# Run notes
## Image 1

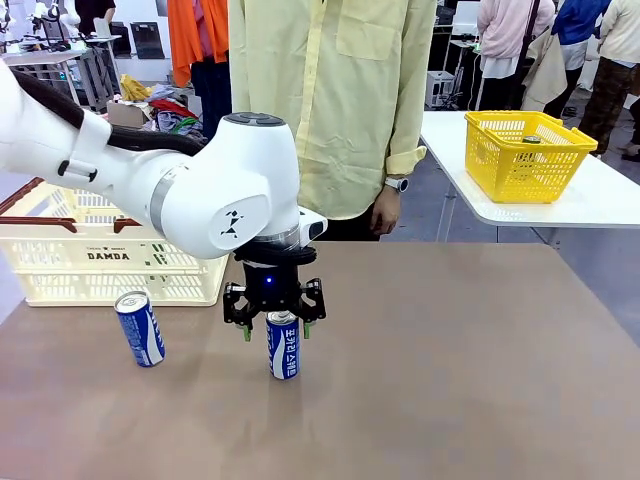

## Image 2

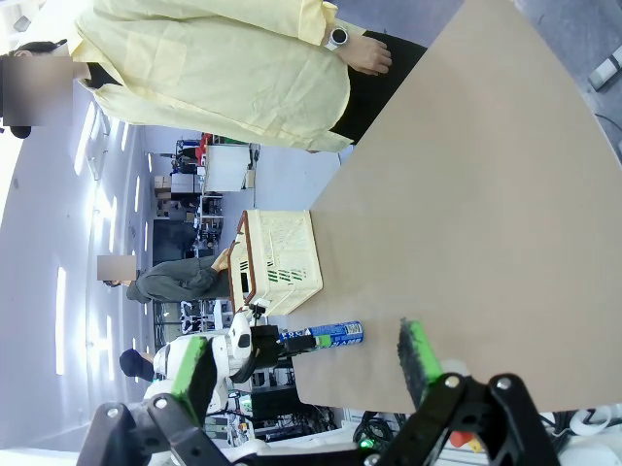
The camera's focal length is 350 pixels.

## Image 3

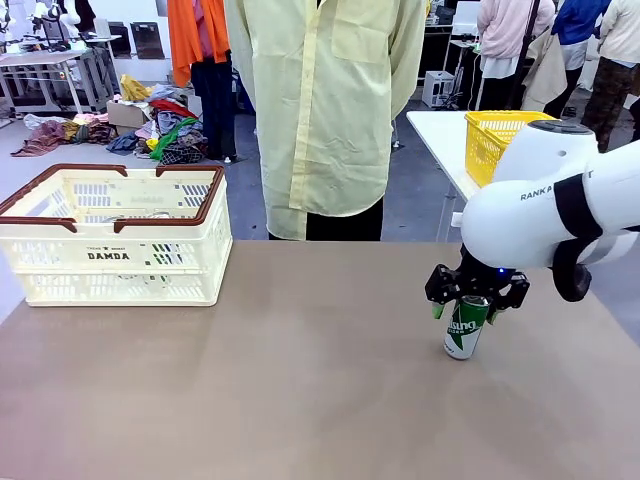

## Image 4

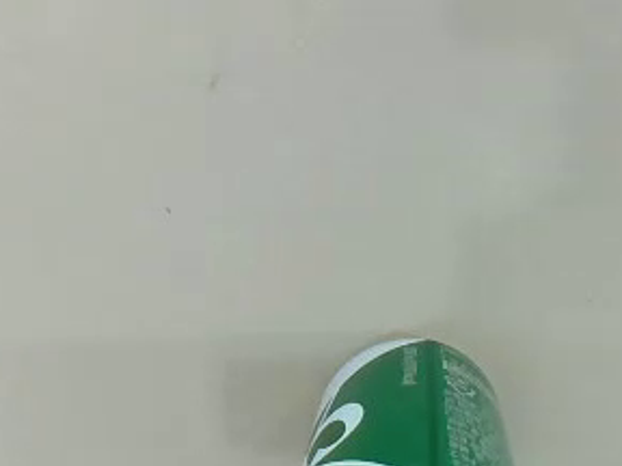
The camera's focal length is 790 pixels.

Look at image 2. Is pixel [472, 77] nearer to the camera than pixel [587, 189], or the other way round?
Pixel [587, 189]
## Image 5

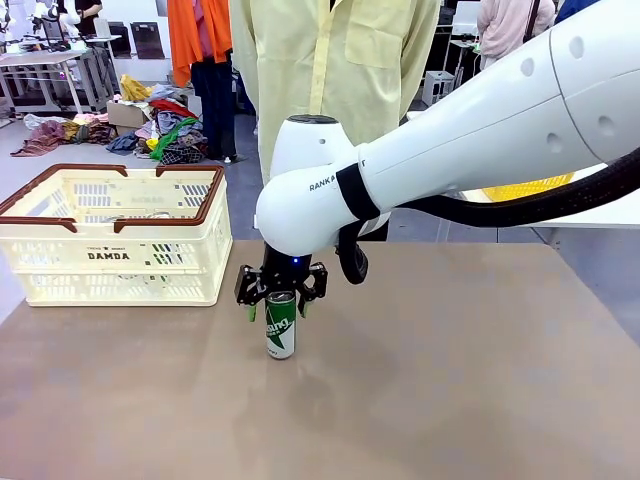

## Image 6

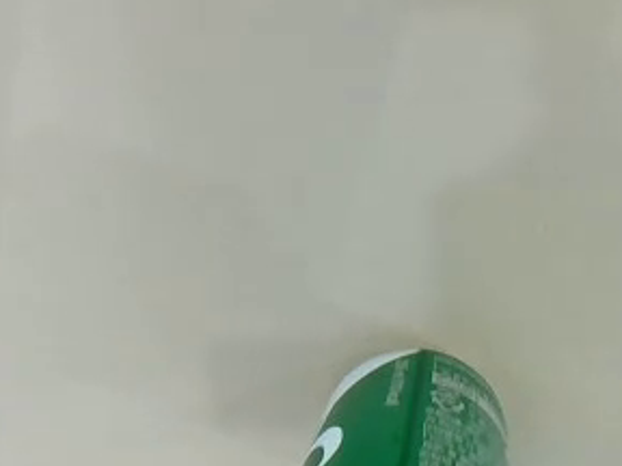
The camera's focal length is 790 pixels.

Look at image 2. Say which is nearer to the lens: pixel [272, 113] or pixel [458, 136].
Pixel [458, 136]
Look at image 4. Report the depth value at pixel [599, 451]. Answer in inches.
7.7 inches
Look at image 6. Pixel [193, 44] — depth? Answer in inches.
8.2 inches
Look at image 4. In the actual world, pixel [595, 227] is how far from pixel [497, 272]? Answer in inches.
1.1 inches
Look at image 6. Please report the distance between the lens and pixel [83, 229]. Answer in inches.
9.2 inches
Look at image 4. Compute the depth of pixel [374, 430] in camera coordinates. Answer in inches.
5.8 inches
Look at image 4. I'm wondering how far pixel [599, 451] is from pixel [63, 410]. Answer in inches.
6.6 inches
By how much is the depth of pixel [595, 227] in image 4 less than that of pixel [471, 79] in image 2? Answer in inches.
13.8 inches
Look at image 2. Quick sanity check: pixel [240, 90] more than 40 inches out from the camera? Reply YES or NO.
NO
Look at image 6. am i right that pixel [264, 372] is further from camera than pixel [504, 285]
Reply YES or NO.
YES
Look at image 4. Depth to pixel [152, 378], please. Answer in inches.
9.2 inches
